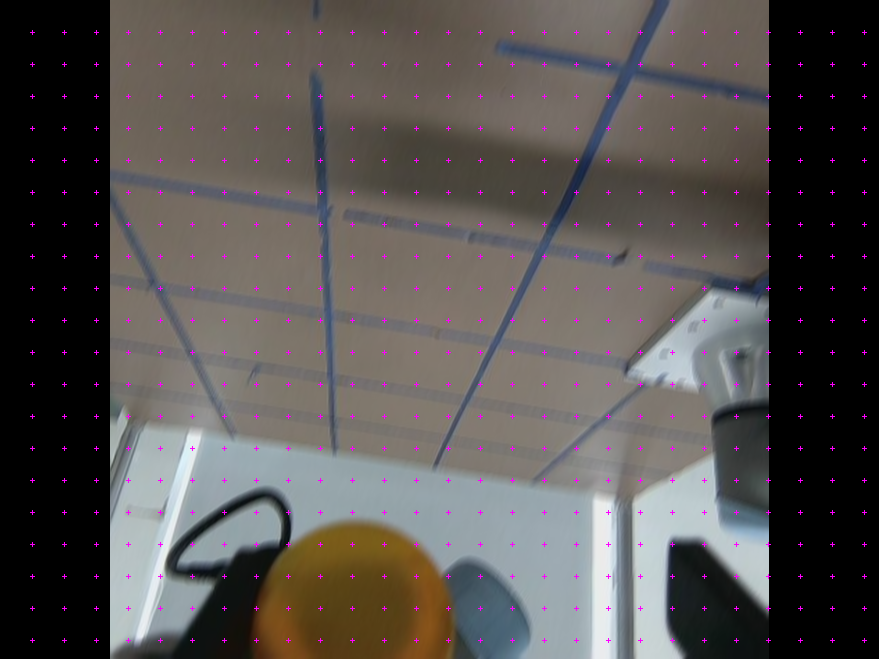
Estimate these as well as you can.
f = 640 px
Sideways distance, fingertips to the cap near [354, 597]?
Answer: Maybe 2.4 centimeters left.
